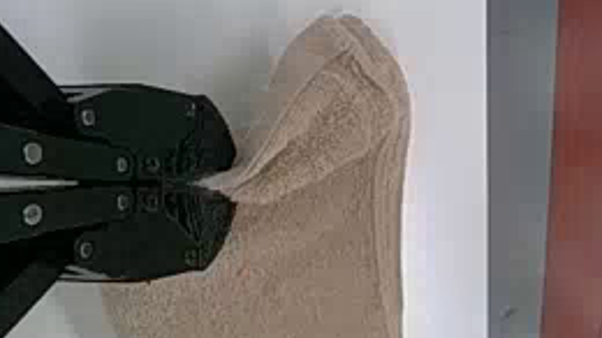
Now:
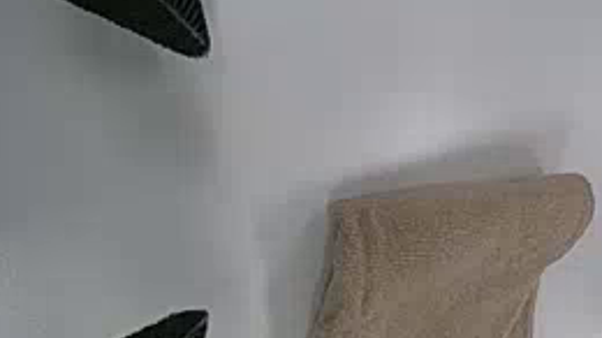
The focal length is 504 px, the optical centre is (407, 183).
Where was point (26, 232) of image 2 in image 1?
out of view
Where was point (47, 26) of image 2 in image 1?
out of view
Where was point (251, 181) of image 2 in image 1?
out of view
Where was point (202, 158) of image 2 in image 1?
out of view
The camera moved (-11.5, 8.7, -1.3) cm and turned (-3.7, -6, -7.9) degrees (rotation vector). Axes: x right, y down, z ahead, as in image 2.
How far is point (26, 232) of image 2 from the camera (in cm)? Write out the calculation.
Match in image 1: out of view, so can't triangulate
Estimated depth ≈ 18.2 cm
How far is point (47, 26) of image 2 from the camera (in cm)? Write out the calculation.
Match in image 1: out of view, so can't triangulate
Estimated depth ≈ 16.2 cm
